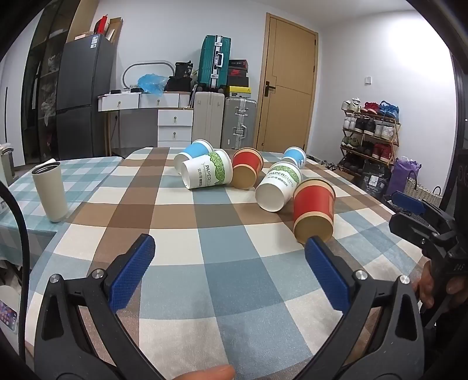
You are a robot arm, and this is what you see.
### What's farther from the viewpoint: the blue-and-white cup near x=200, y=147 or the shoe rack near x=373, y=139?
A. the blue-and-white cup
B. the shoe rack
B

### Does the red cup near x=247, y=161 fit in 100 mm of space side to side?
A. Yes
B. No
A

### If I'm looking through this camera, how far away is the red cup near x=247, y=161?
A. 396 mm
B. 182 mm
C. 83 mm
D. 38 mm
A

